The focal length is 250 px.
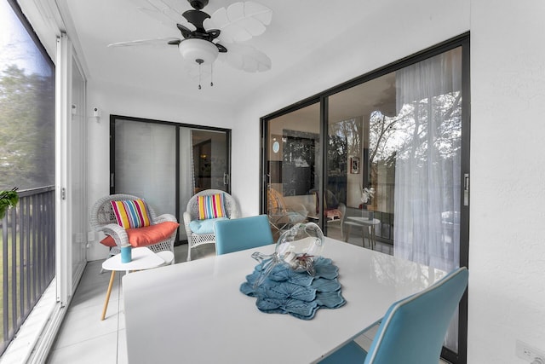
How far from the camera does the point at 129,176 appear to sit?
3.83 m

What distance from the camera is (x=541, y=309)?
4.02 ft

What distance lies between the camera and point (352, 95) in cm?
240

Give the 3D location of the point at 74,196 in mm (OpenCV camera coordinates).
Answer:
(-2082, 152, 2607)

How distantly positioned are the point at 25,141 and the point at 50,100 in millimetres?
746

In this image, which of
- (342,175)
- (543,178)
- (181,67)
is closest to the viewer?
(543,178)

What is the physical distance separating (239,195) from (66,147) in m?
2.56

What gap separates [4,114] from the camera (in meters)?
1.43

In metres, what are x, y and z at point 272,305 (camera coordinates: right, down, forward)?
(0.00, 0.45, 0.91)

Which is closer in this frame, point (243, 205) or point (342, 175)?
point (342, 175)

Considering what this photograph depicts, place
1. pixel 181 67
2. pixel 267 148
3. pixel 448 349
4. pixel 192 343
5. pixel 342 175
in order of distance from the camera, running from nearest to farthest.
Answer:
pixel 192 343, pixel 448 349, pixel 342 175, pixel 181 67, pixel 267 148

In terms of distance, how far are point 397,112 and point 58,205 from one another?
9.57 feet

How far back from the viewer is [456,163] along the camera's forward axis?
1.62m

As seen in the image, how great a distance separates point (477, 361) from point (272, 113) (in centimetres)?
315

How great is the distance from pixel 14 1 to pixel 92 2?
49cm

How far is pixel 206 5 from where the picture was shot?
6.12 ft

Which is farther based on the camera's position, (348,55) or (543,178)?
(348,55)

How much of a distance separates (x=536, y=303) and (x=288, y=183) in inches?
99.1

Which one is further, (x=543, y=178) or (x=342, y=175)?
(x=342, y=175)

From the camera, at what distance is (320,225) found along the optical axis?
110 inches

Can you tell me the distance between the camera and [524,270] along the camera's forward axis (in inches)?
50.6

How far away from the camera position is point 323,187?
2.77 m

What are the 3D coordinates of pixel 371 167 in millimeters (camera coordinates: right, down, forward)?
(880, -128, 2199)
